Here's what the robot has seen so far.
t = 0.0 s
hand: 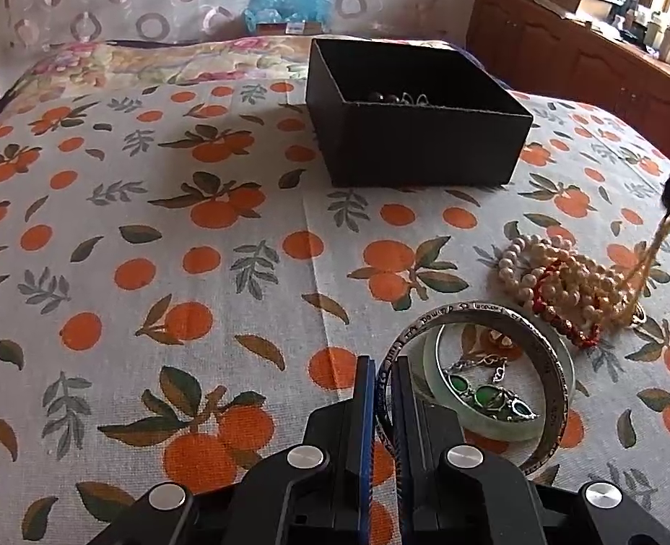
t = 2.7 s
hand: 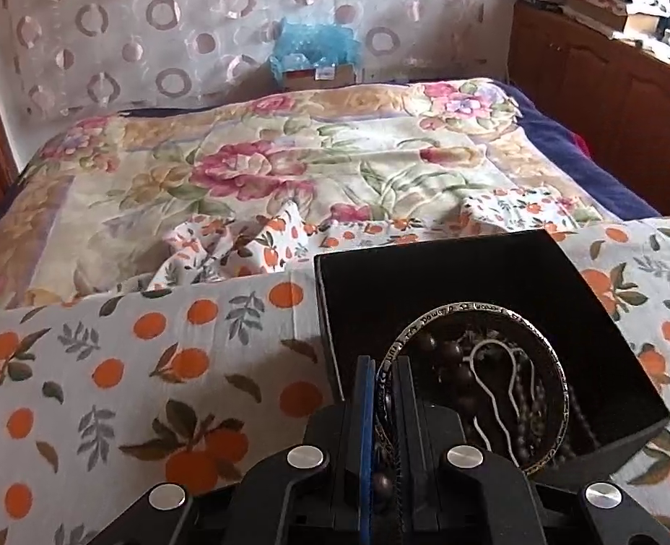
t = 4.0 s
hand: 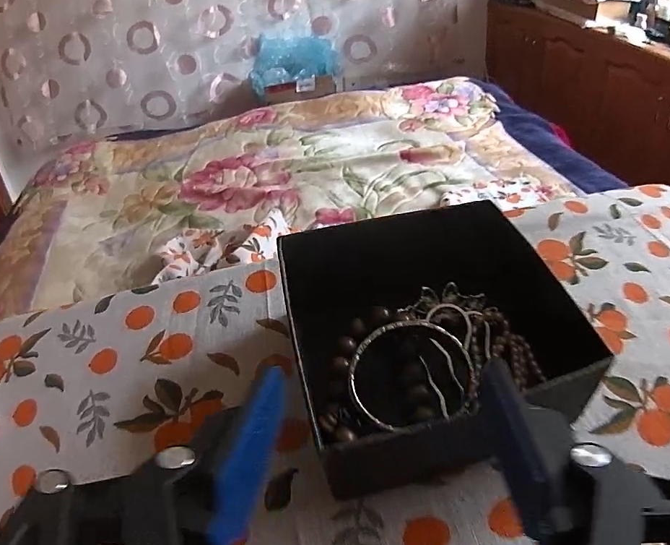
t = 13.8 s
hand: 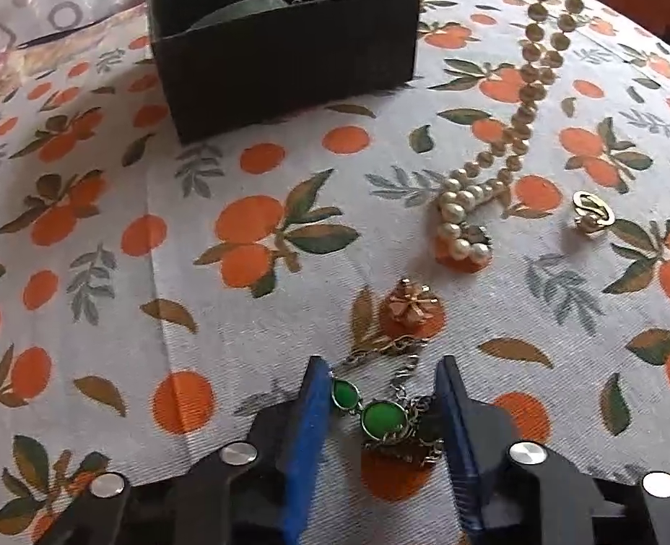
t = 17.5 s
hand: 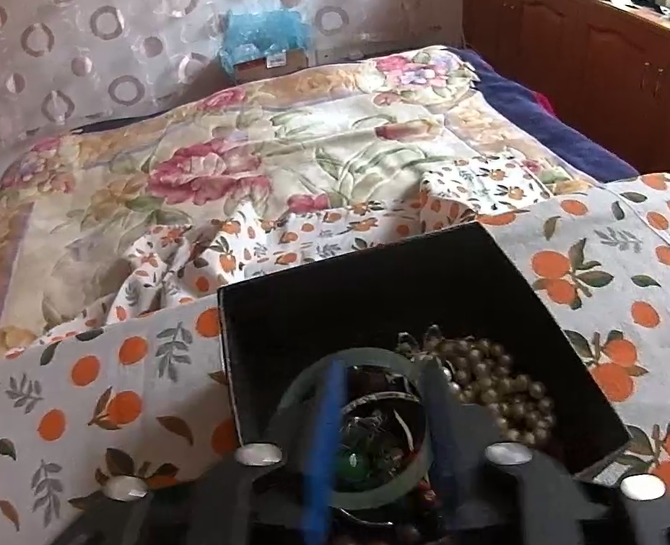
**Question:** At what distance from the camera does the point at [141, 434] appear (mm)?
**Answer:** 205

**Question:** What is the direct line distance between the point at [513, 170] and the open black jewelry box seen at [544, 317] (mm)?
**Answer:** 719

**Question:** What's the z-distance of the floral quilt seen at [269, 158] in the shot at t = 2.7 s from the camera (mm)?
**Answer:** 1003

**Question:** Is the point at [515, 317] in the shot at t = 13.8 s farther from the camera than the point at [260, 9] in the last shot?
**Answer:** no

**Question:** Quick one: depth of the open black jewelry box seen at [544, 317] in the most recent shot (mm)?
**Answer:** 166

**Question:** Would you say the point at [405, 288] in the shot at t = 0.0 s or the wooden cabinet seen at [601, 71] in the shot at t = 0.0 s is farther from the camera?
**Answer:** wooden cabinet seen at [601, 71] in the shot at t = 0.0 s

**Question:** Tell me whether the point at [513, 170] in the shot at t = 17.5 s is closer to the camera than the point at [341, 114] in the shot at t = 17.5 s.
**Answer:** yes

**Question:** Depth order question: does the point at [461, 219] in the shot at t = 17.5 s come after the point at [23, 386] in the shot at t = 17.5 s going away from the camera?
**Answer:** yes

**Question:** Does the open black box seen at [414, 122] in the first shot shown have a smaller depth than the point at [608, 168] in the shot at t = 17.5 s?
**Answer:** yes

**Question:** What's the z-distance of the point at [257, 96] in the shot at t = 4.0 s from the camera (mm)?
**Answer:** 1770

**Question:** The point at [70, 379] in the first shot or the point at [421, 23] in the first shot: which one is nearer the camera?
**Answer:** point at [70, 379] in the first shot

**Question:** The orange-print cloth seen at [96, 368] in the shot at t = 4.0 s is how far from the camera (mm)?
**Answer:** 250

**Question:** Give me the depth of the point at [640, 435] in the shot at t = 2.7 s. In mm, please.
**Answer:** 131

